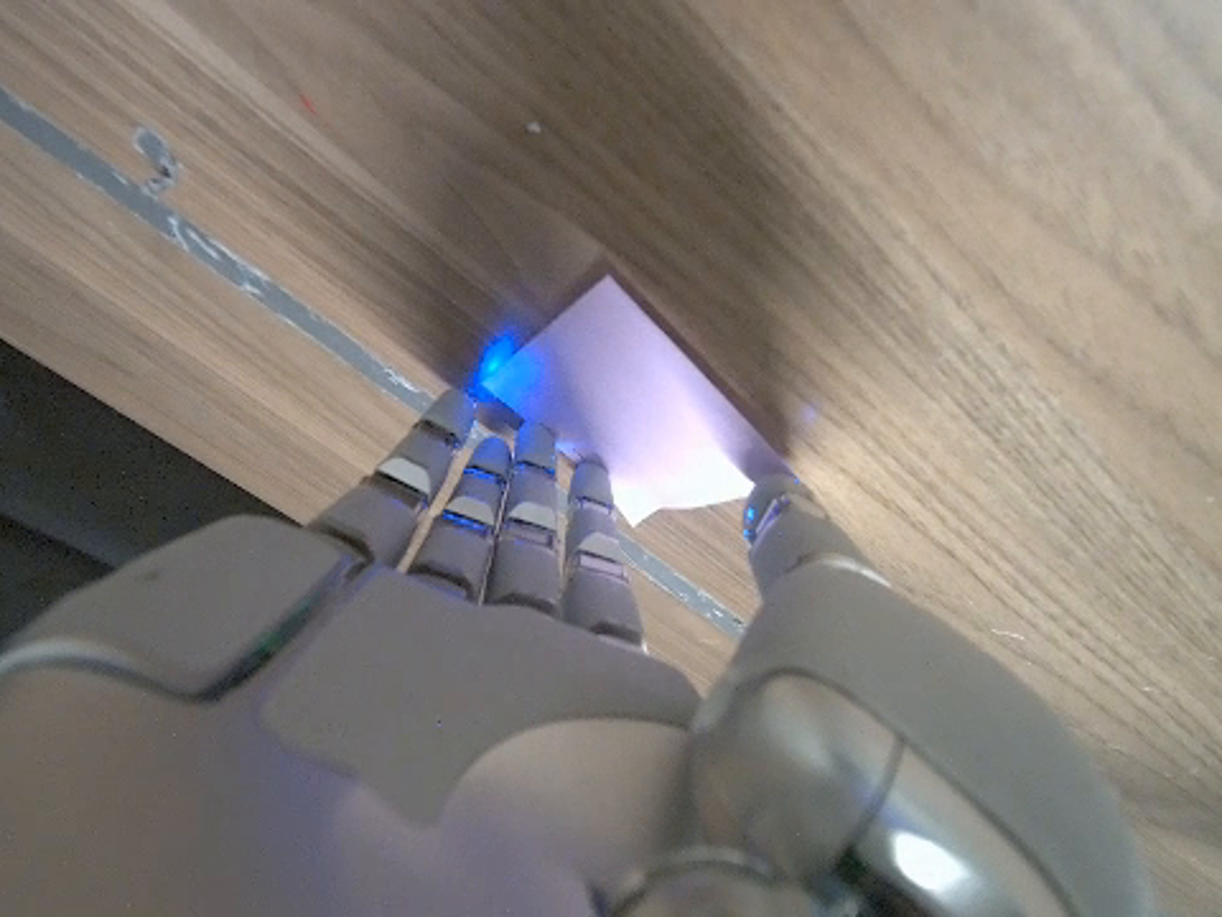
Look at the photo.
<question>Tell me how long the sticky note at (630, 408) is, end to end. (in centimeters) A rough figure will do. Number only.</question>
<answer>7</answer>
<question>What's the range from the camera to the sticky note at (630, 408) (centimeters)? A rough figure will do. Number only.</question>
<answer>16</answer>
